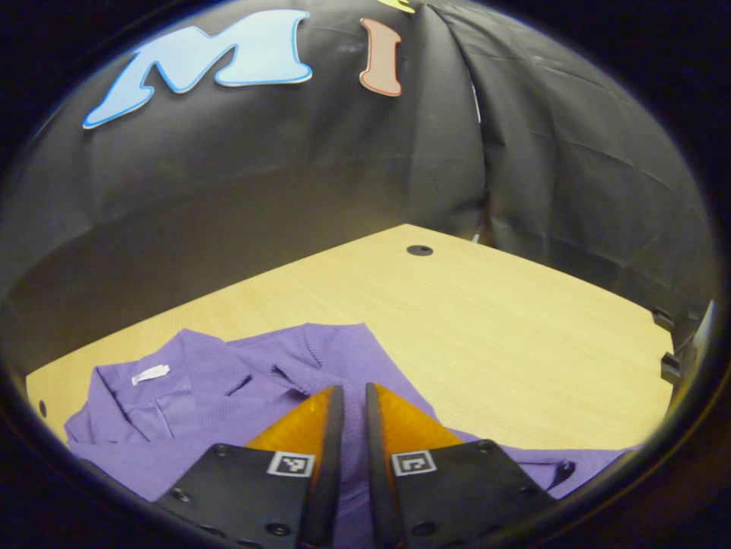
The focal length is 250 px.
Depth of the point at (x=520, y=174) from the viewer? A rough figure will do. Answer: 65 cm
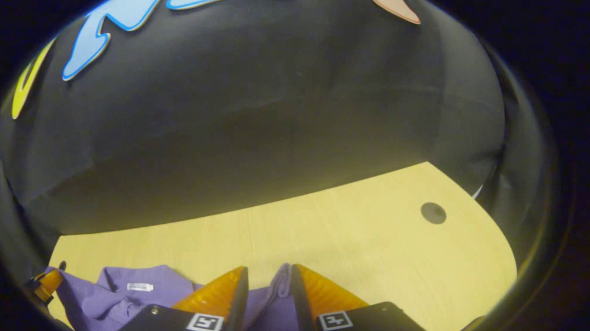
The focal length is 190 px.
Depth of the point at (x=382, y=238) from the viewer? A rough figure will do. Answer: 22 cm
